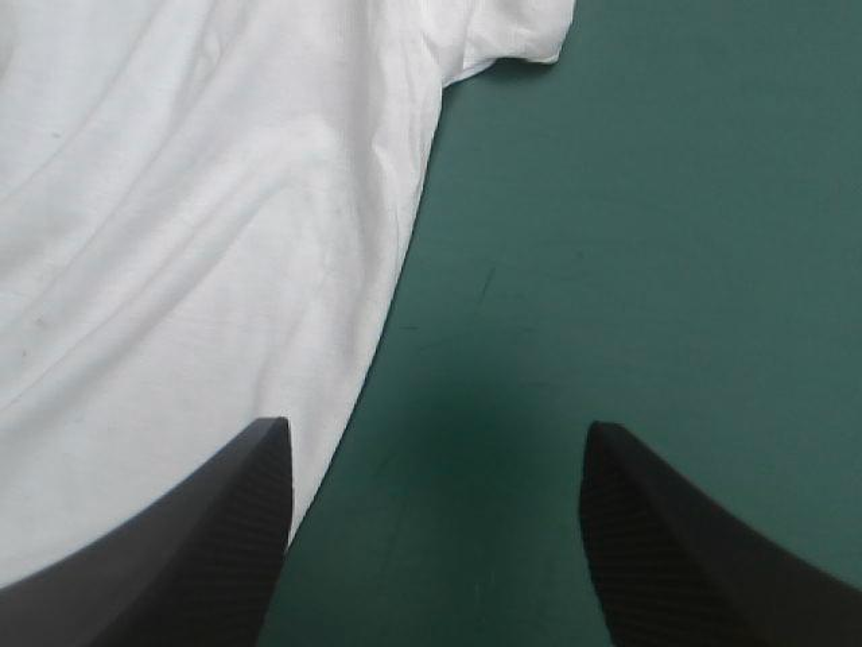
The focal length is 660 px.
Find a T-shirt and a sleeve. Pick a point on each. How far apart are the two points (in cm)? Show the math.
T-shirt: pixel (213, 161), depth ~ 26.4 cm
Sleeve: pixel (468, 33), depth ~ 25.2 cm
Offset across the image ~ 11.0 cm
Depth offset = 26.4 - 25.2 = 1.2 cm
Straight-line distance = sqrt(offset across the image**2 + depth offset**2) = sqrt(11.0**2 + 1.2**2) = 11.1 cm
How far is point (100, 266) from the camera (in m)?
0.262
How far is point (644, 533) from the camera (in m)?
0.092
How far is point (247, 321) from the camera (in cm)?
25.9
